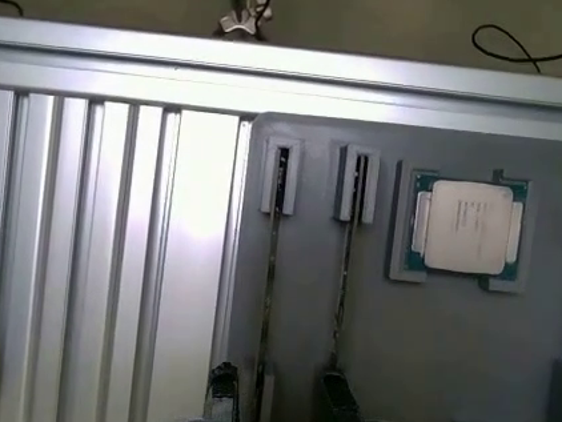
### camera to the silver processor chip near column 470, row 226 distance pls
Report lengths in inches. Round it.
Its depth is about 10 inches.

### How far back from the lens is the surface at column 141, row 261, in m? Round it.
The surface at column 141, row 261 sits about 0.26 metres away.

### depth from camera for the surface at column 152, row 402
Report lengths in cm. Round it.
That's 26 centimetres.

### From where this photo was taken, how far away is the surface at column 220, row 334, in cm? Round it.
The camera is 27 centimetres from the surface at column 220, row 334.

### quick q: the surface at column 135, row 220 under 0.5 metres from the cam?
Yes.

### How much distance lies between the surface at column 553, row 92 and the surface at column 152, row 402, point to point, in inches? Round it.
Straight line: 10 inches.

